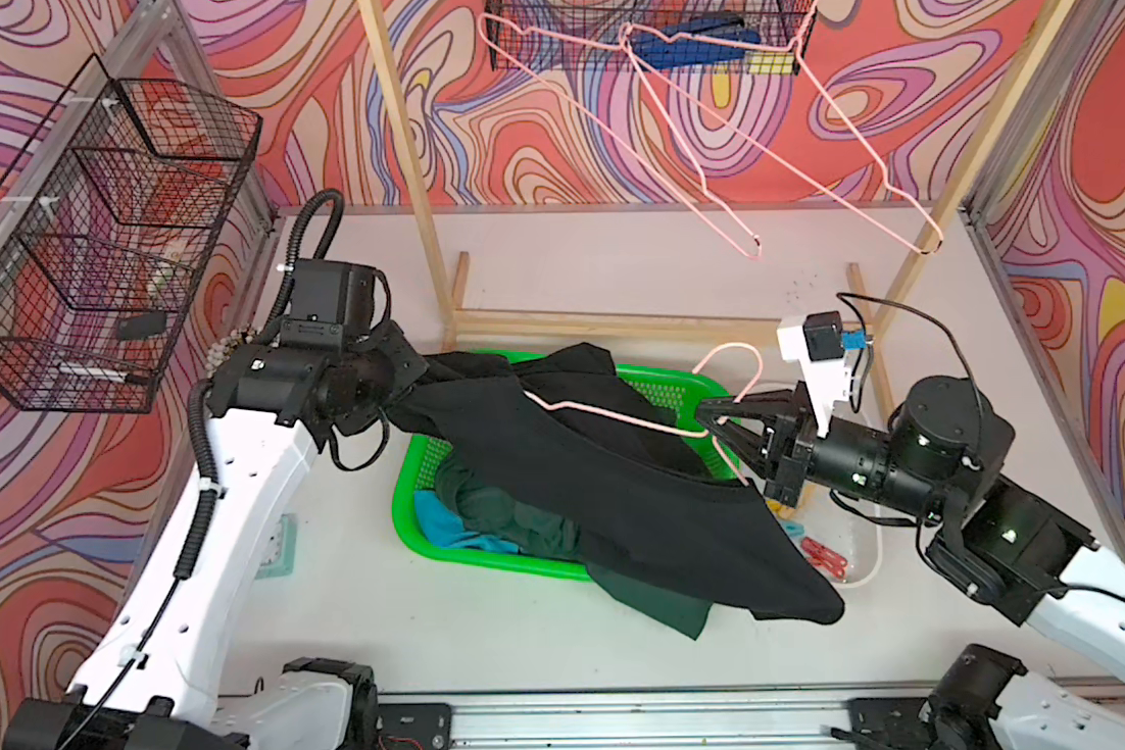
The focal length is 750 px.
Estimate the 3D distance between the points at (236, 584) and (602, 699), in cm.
47.7
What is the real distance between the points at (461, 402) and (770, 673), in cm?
44.6
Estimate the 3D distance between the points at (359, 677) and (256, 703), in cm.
12.0
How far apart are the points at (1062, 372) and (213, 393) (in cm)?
109.2
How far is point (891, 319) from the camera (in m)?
0.990
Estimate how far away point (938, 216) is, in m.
0.836
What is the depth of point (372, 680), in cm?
69.5
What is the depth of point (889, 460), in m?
0.576
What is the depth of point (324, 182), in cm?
122.6
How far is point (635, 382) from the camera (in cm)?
92.7
